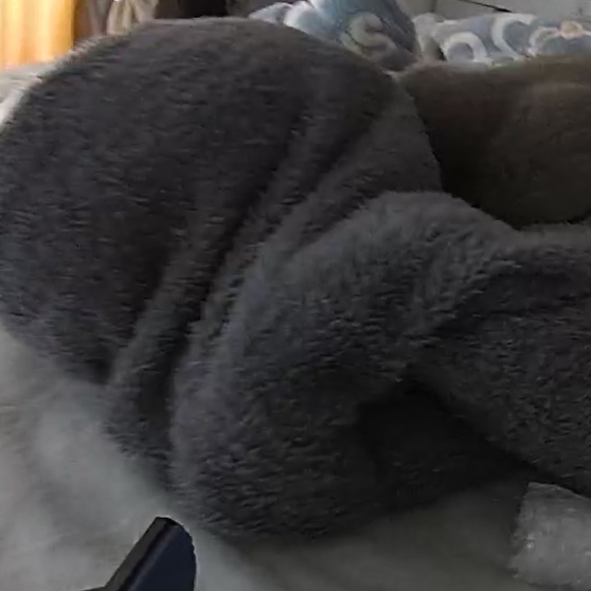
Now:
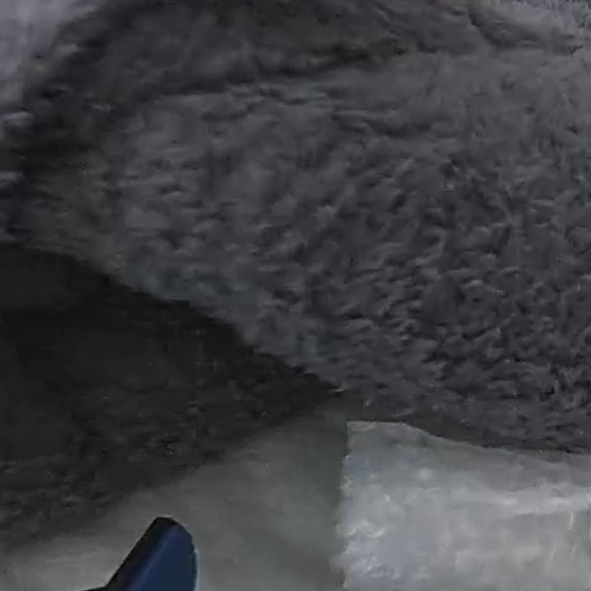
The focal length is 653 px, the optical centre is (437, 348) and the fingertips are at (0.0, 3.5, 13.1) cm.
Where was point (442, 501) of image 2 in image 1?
[579, 526]
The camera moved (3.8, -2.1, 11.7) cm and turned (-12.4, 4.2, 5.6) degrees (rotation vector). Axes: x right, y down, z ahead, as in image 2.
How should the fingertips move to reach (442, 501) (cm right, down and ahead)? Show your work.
In image 1: (579, 526)
Lens distortion: small
With the camera's turn undone = (579, 526) rotated by (12.4, -4.2, -5.6) degrees = (535, 368)
Parallax in y = 368 − 501 = -133 px
Pixels from centre = 368 − 348 = 20 px
Depth = (focal length × move down − pixels from centre × move ahead) / parallax = (653 × (-2.1) − 20 × 11.7) / (-133) = (-1371.3 − 234) / (-133) = -1605.3 / (-133) = 12.1 cm
Right of the camera = (x − centre x) × depth / focal length = (442 − 437) × 12.1 / 653 = 0.1 cm
Down from the camera = (y − centre y) × depth / focal length = (501 − 348) × 12.1 / 653 = 2.8 cm
From the fingertips = (right, down, depth) − fingertips = (0.1, 2.8, 12.1) − (0.0, 3.5, 13.1) = (0.1, -0.7, -1.0) cm
If I closed now, would that point be between the fingertips? yes
